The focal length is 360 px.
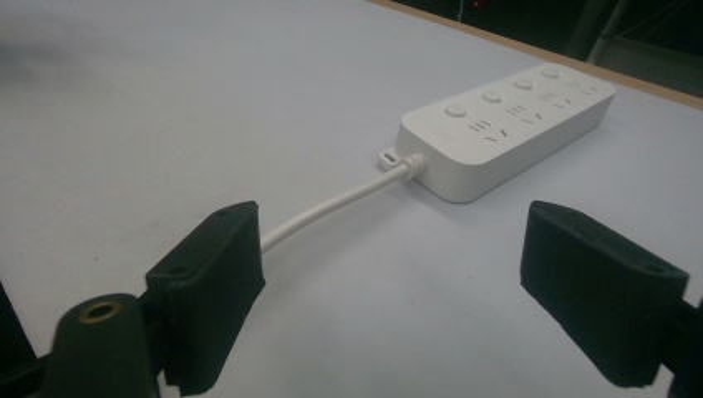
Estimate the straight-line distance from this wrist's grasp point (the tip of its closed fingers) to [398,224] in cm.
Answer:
9.9

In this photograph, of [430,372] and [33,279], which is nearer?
[430,372]

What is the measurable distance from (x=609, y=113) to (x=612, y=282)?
1.098ft

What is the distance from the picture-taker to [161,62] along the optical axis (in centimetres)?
34.8

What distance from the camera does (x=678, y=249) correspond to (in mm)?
210

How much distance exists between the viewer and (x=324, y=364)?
0.483 feet

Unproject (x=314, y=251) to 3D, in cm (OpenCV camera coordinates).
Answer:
(-1.9, 2.8, 19.1)

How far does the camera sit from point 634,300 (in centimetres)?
6.6

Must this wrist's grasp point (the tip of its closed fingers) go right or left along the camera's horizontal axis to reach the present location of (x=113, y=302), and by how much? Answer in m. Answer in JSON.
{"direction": "left", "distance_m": 0.050}

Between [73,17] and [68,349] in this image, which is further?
[73,17]

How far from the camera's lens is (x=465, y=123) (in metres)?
0.237

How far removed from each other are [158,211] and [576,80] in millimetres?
335

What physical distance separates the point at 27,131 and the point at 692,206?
460 millimetres

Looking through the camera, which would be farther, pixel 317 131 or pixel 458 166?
pixel 317 131

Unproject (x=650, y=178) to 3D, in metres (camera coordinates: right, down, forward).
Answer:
(0.220, -0.015, 0.262)

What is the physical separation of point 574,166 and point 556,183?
0.102ft

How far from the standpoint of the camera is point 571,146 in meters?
0.285

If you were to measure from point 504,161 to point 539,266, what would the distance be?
5.75 inches

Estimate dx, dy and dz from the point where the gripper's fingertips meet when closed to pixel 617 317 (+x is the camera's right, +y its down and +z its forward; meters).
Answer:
(0.043, 0.017, -0.043)

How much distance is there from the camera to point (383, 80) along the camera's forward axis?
0.348m

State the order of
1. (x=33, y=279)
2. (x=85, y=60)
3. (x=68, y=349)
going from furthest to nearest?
(x=85, y=60) > (x=33, y=279) > (x=68, y=349)

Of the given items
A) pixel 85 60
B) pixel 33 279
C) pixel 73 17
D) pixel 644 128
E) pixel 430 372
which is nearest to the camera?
pixel 430 372

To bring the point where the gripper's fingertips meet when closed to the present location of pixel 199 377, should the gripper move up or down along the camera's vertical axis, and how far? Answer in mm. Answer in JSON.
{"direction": "down", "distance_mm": 27}

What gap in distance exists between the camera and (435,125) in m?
0.234

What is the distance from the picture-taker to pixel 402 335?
0.521 feet

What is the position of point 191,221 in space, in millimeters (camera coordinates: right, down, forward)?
(-89, 13, 200)

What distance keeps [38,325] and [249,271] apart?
131 millimetres
